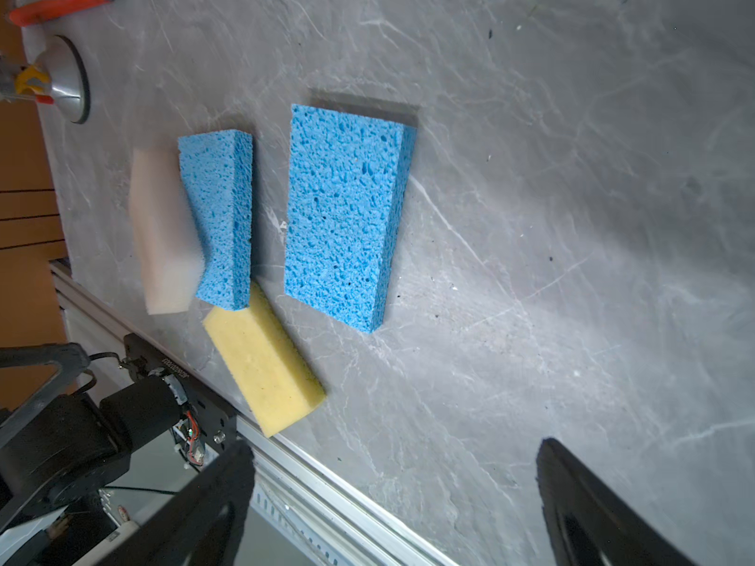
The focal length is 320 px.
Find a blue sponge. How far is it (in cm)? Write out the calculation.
Location: (349, 163)
Edge pixels: (320, 310), (355, 115)
Apparent size = √((355 - 320)² + (310 - 115)²) = 198 px
Physical size ≈ 11.9 cm
Depth = focal length · physical size / apparent size = 320 · 11.9 / 198 = 19.2 cm
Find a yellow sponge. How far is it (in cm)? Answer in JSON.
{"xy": [280, 387], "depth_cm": 25.7}
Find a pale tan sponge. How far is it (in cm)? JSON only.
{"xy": [167, 242], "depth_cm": 22.5}
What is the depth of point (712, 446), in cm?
14.9
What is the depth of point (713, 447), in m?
0.15
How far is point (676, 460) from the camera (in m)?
0.16
